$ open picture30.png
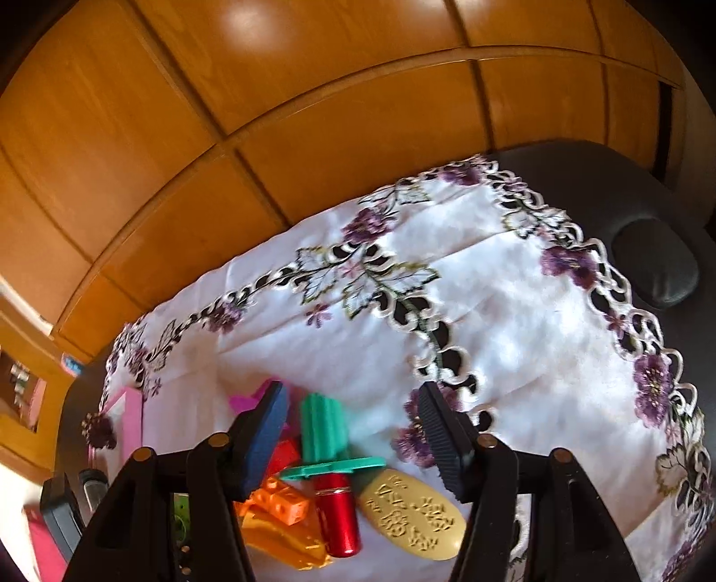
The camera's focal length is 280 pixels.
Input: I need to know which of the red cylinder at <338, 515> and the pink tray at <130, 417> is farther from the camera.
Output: the pink tray
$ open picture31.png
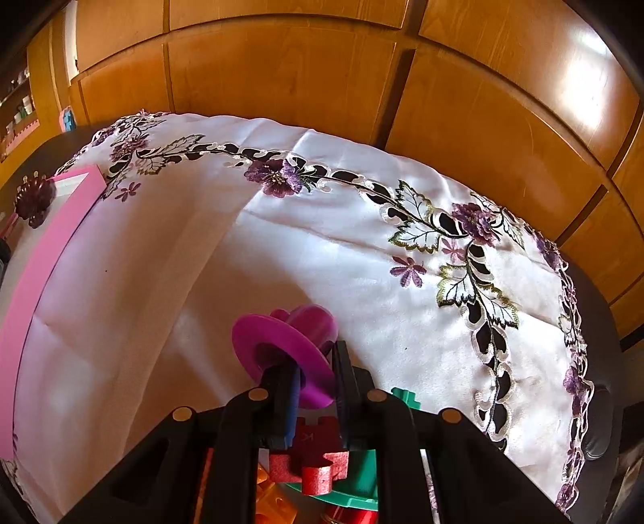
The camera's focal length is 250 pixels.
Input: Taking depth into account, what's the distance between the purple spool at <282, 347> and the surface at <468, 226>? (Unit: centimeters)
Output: roughly 22.1 centimetres
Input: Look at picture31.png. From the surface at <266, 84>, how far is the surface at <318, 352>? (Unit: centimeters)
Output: roughly 37.1 centimetres
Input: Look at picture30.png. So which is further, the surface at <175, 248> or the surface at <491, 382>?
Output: the surface at <175, 248>
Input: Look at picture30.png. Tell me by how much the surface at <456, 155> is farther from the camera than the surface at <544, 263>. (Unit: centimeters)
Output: roughly 17.6 centimetres
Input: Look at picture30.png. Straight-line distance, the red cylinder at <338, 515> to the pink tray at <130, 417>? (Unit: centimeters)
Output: roughly 32.1 centimetres
